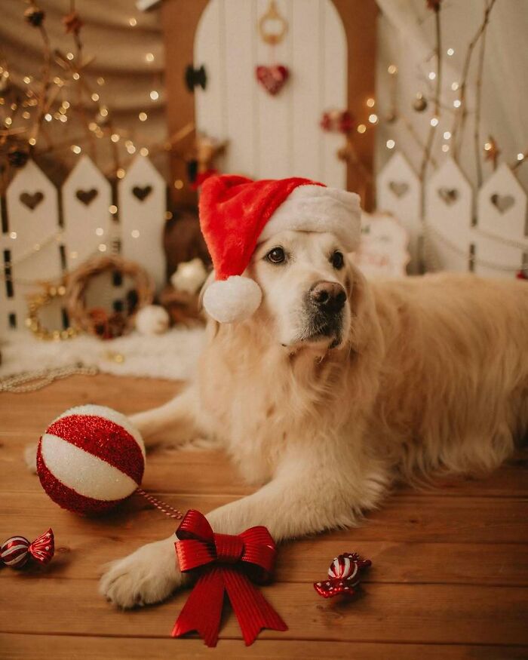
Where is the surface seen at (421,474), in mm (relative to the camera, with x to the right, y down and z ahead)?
(546, 500, 1934)

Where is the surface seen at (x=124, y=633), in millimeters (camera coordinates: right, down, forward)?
(-296, 646, 1183)

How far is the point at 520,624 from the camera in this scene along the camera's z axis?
123 centimetres

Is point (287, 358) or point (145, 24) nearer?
point (287, 358)

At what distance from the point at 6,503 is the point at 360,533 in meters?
1.05

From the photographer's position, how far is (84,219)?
11.2ft

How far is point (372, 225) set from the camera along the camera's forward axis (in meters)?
3.48

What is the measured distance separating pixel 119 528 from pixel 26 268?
231cm

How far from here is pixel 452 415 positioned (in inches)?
80.3

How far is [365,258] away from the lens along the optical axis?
11.4 feet

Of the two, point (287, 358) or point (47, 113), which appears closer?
point (287, 358)

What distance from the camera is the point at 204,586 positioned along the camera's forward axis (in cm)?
130

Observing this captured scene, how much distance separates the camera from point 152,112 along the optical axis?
3738mm

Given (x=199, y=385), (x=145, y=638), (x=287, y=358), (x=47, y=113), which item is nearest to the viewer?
(x=145, y=638)

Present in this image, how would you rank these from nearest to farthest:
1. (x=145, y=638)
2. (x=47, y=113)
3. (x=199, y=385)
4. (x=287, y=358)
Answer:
(x=145, y=638), (x=287, y=358), (x=199, y=385), (x=47, y=113)

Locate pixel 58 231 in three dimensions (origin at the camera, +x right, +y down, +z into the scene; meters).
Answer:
(-1.26, -0.60, 3.40)

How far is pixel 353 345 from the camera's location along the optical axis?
1661 mm

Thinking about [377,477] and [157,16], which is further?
[157,16]

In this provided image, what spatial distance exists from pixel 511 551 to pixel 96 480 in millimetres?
1122

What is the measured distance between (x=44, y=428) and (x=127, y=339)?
1144 millimetres

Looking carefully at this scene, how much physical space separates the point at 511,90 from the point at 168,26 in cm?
213

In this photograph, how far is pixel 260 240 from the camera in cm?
162

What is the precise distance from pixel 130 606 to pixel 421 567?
2.37ft
